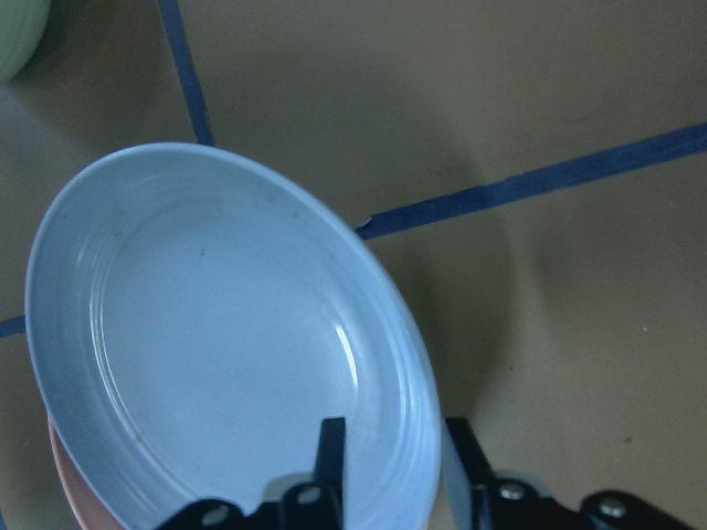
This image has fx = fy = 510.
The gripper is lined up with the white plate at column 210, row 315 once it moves 0.078 meters to the left and 0.029 meters up.
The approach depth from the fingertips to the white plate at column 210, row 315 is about 0.074 meters.
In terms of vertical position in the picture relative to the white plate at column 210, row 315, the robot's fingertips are further down.
